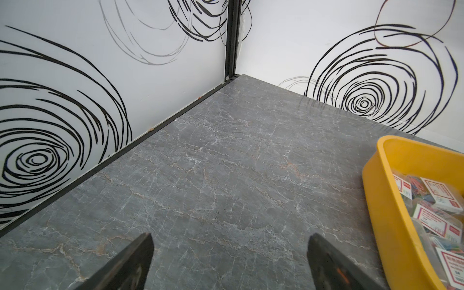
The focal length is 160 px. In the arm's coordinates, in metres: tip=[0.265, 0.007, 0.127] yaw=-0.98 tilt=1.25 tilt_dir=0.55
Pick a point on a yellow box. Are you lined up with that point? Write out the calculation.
Yellow box: at (413, 157)
Going straight down, the gripper lands at: (217, 276)
Gap right in the picture ≈ 0.324 m
Gap up in the picture ≈ 0.149 m
Picture right, in the arm's axes = (cos(yaw), sin(yaw)) = (cos(-0.98), sin(-0.98)) = (0.557, -0.830)
Picture up, in the arm's axes = (-sin(yaw), cos(yaw)) = (0.830, 0.557)
Move = gap right × picture right + gap up × picture up = 0.324 × (0.557, -0.830) + 0.149 × (0.830, 0.557) = (0.304, -0.186) m
Target = tip + move = (0.265, 0.007) + (0.304, -0.186) = (0.569, -0.179) m
Length of the move = √(0.304² + (-0.186)²) = 0.356 m
Lined up (within 0.02 m)? 0.356 ≥ 0.02, so no
